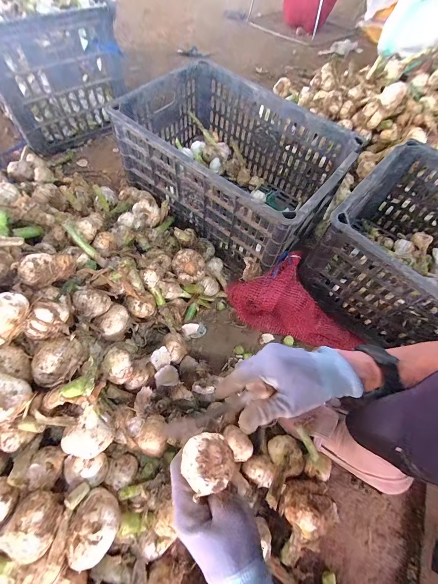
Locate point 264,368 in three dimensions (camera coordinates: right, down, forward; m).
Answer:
(0.048, 0.080, 0.274)

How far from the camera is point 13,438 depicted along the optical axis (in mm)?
290

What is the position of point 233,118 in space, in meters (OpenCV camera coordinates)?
(0.036, -0.436, 0.656)

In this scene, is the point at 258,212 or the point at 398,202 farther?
the point at 398,202

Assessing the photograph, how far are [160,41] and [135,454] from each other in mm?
1702

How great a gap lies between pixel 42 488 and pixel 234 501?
215mm

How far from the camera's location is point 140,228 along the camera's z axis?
1.737ft

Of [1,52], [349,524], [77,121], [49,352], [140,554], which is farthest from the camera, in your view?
[77,121]

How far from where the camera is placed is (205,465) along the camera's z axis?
9.07 inches

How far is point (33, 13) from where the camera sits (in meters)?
0.583

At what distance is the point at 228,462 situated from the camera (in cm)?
24.0

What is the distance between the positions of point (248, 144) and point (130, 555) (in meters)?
0.827

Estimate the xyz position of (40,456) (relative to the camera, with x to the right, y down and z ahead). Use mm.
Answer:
(-205, 190, 301)

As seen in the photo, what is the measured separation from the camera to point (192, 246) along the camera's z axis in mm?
553

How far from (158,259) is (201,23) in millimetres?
1360

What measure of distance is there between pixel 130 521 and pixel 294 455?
24.4cm

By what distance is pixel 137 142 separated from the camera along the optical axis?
0.524 m

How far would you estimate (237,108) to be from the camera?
2.071ft

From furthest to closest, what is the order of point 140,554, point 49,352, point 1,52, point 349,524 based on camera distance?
1. point 1,52
2. point 349,524
3. point 140,554
4. point 49,352

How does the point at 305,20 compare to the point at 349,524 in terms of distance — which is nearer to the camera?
the point at 349,524

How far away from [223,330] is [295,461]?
0.844 feet

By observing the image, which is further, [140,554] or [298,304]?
[298,304]

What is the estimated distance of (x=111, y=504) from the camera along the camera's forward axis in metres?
0.295
